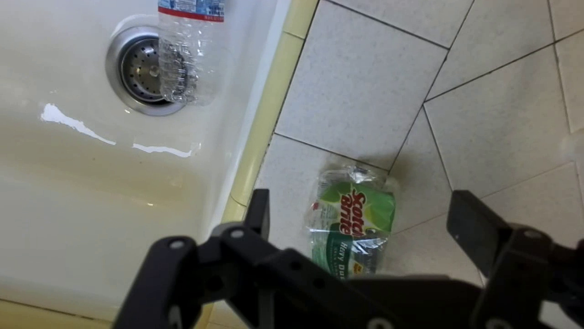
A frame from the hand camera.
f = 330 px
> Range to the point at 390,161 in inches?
11.4 inches.
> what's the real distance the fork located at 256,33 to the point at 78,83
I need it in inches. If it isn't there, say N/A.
N/A
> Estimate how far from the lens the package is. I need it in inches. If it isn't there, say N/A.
10.9 inches.
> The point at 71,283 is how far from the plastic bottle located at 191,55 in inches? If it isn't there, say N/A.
13.9 inches.
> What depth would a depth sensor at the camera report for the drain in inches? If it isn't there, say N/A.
17.4 inches.
